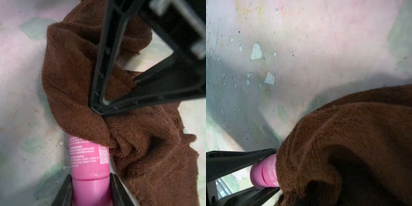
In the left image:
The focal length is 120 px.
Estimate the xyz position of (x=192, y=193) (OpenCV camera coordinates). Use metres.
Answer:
(0.077, 0.073, 0.104)

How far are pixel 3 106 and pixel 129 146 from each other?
116 mm

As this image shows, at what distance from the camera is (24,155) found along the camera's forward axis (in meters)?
0.090

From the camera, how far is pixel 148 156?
0.091 m

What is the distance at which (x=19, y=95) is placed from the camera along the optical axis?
0.103 m

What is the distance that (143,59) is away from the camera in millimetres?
138

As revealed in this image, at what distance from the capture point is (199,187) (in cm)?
11.2

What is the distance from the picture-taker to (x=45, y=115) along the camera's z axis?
0.102m

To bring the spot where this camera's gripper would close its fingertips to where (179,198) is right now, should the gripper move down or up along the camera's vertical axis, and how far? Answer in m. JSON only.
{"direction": "down", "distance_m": 0.021}

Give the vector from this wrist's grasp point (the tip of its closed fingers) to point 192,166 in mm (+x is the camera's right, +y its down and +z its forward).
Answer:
(87, -2, 15)

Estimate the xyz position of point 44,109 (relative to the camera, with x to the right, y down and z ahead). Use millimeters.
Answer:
(-55, 6, 103)

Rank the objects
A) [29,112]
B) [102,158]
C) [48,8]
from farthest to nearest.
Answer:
[48,8] → [29,112] → [102,158]

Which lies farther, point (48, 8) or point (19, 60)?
point (48, 8)

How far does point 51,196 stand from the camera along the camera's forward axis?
86 millimetres

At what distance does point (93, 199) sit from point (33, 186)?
5.2 cm

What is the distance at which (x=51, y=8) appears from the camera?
135 millimetres

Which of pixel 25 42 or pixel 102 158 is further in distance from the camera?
pixel 25 42

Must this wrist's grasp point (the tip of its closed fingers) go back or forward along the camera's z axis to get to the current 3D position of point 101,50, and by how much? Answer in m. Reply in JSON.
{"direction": "back", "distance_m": 0.033}

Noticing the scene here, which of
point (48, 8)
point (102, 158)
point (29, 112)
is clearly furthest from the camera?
point (48, 8)

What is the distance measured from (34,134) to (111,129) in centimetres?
6.8

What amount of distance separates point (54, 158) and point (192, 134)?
126 millimetres

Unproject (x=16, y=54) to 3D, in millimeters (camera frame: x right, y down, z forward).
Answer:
(-90, -47, 113)

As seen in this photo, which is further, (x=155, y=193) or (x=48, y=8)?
(x=48, y=8)

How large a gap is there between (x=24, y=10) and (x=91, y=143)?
0.159 m

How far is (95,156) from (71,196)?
1.20 inches

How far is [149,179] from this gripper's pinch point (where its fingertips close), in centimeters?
4.7

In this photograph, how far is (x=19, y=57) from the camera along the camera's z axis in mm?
112
